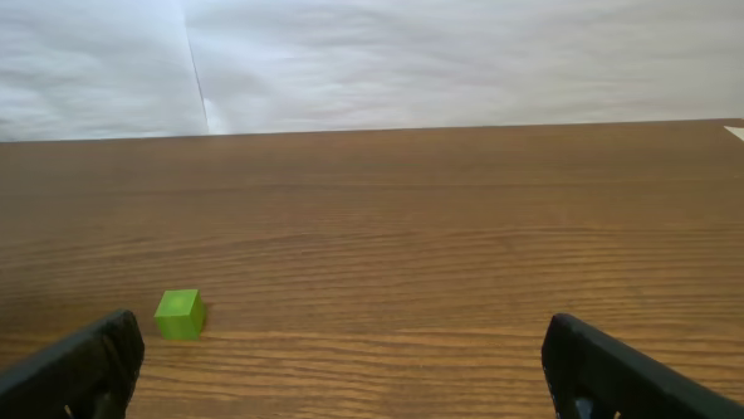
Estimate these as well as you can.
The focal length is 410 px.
Q: lateral offset of the green cube from the end effector's fingertips. Answer: Left by 12.3 centimetres.
In the approach direction, what's the distance between the fingertips and the green cube? Answer: 16.0 centimetres.
